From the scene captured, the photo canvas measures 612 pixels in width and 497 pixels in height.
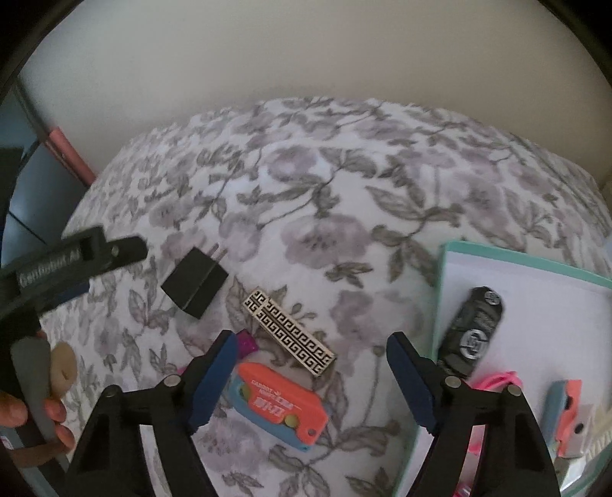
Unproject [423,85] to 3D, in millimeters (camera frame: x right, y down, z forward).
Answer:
(188, -306, 268)

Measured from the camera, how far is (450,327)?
14.0 centimetres

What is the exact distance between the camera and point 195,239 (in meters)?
0.234

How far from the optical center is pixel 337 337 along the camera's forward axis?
16.5cm

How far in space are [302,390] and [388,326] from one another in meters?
0.075

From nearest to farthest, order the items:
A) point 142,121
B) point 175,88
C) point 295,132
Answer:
point 295,132 < point 175,88 < point 142,121

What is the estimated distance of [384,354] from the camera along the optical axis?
15.2cm

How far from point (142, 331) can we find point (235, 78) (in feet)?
1.596

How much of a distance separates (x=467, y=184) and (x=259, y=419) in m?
0.272

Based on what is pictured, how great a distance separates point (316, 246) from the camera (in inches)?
7.87

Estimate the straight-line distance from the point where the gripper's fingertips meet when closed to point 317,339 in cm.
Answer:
2.5

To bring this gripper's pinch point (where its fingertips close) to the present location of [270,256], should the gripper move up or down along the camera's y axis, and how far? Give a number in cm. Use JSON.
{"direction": "up", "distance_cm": 4.8}

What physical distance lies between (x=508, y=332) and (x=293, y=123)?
361 millimetres

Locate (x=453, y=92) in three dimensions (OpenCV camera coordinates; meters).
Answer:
(0.239, -0.295, 0.252)

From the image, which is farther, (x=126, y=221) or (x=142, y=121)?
(x=142, y=121)

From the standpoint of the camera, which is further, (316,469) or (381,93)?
(381,93)

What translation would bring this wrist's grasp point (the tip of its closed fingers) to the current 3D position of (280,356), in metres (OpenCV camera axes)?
(-0.023, 0.028, 0.037)

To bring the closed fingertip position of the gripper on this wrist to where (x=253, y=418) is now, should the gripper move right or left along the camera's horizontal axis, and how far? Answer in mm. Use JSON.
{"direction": "left", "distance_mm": 40}

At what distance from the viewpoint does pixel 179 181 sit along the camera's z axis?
298 millimetres

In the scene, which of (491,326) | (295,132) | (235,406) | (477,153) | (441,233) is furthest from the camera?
(295,132)

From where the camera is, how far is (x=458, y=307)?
150 mm

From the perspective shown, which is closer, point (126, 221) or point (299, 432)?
point (299, 432)

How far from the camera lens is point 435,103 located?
11.25 inches

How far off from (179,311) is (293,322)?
0.121m

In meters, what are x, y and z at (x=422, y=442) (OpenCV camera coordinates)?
(0.077, 0.119, 0.115)

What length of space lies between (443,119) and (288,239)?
29.1cm

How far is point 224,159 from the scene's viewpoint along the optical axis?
0.958 ft
